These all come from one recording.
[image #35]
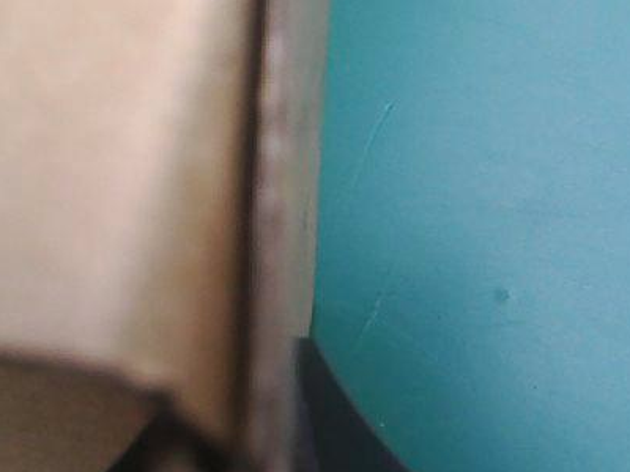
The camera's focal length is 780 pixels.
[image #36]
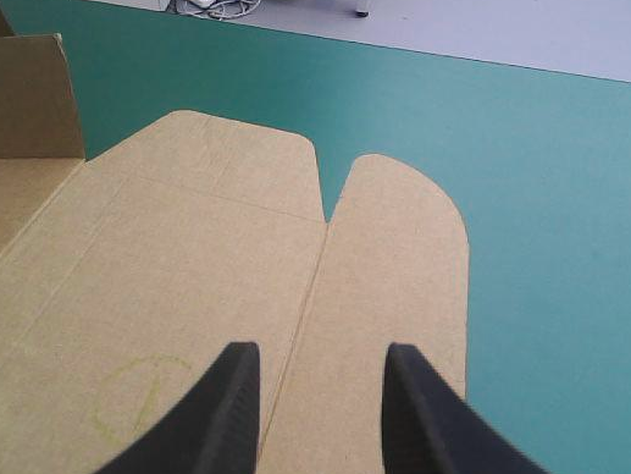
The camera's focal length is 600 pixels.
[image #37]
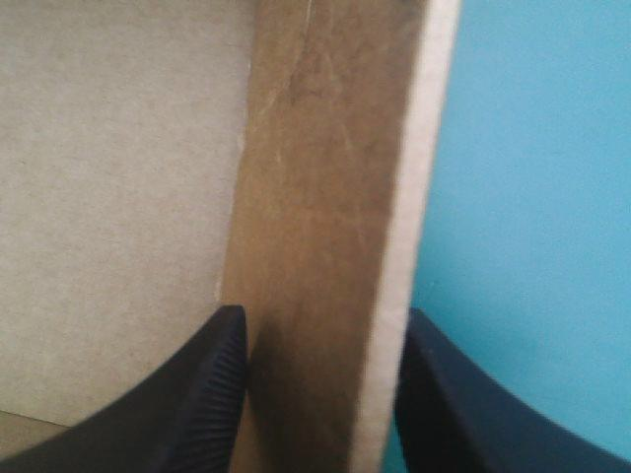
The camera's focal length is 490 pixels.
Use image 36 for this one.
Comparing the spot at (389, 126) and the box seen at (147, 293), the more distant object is the spot at (389, 126).
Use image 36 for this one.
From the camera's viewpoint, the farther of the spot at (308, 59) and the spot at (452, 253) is the spot at (308, 59).
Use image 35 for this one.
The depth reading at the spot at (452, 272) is 22.8 cm.
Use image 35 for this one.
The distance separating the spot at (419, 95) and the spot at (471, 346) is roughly 7.8 cm.
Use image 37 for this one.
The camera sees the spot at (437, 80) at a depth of 6.8 cm.
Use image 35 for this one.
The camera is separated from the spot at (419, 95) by 24.4 cm.
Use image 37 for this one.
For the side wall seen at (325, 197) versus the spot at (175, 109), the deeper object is the spot at (175, 109).
